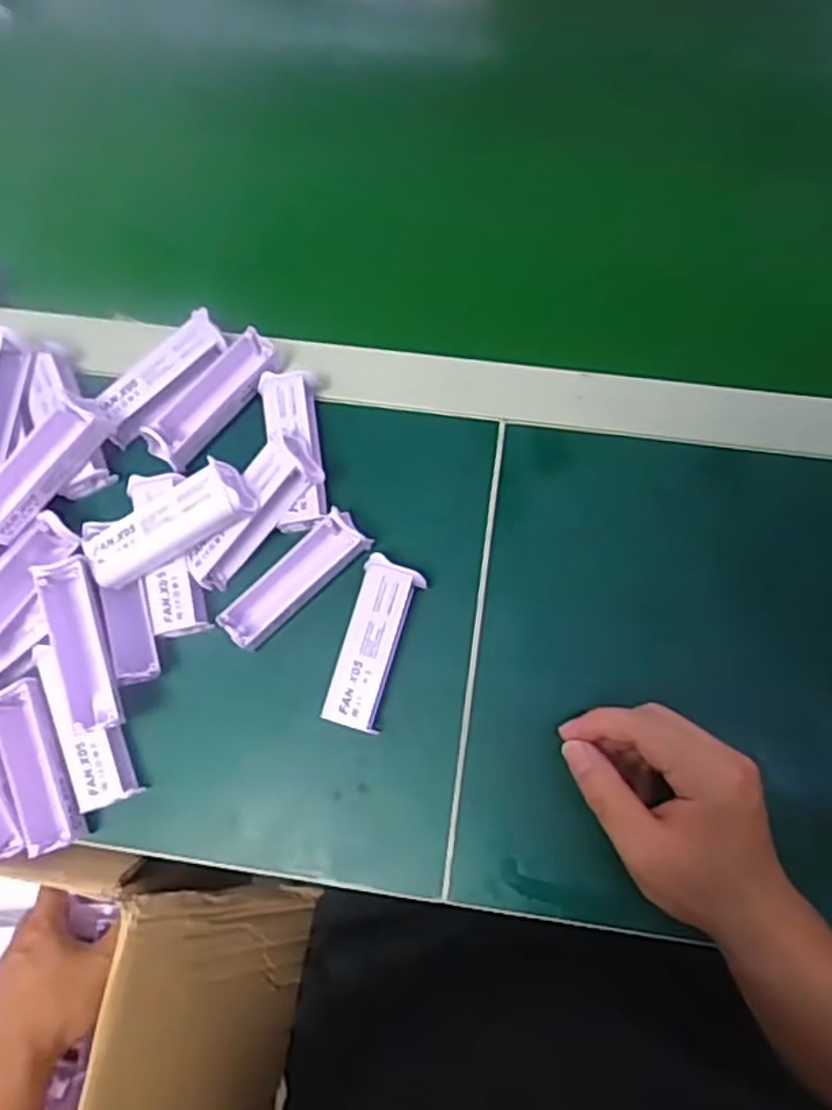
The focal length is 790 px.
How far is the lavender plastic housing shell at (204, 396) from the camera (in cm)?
50.9
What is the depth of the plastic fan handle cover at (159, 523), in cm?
46.1
